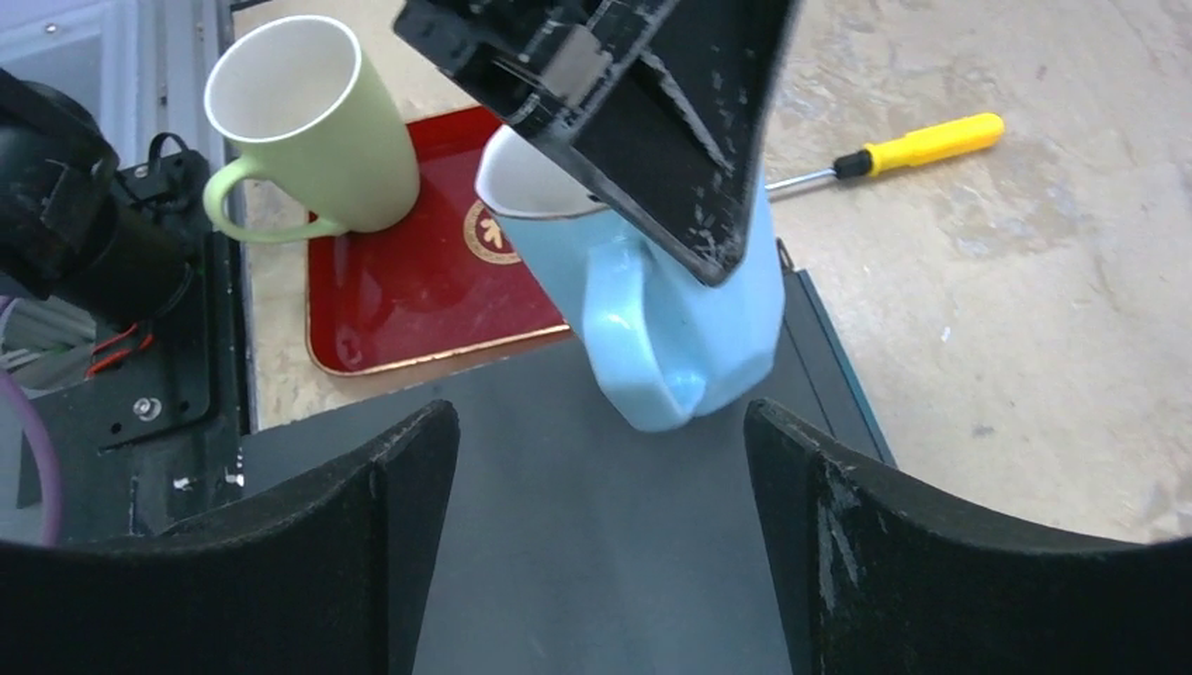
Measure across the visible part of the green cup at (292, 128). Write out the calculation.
True size ≈ 8.5 cm
Edges: (225, 137), (400, 115)
Size in the image = sqrt((400 - 225)^2 + (137 - 115)^2) = 176 px
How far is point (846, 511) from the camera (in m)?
0.09
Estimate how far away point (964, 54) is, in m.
0.39
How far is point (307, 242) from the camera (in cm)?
36.5
